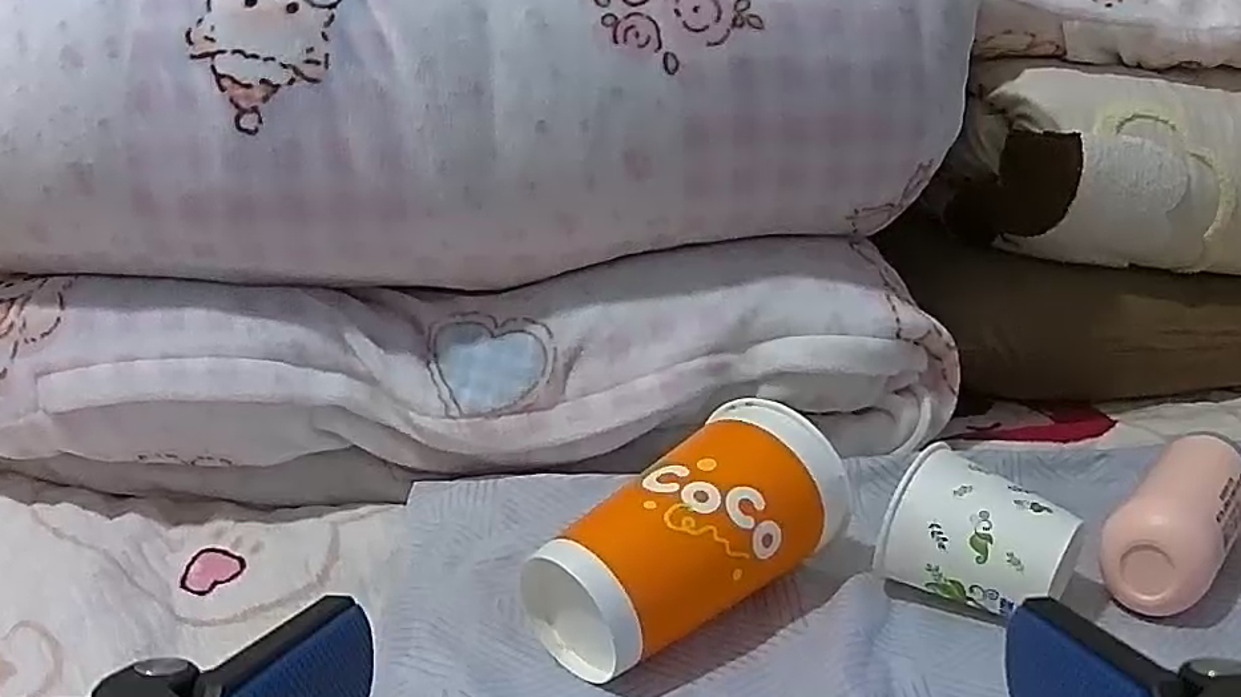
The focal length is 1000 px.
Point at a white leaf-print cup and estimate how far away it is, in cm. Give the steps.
Location: (980, 539)
Edge pixels: (950, 602), (1007, 481)
Span in the image = √((1007 − 950)² + (602 − 481)²) = 134 px
Actual span ≈ 5.9 cm
Depth = focal length × actual span / span in the image = 1000 × 5.9 / 134 = 44.0 cm
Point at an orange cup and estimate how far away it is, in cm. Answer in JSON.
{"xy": [692, 539], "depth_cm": 39.1}
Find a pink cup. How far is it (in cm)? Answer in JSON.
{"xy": [1177, 526], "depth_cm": 40.5}
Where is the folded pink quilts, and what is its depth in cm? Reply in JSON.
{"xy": [430, 218], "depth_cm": 49.8}
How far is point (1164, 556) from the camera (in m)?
0.404
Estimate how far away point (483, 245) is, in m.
0.517
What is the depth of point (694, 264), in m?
0.553
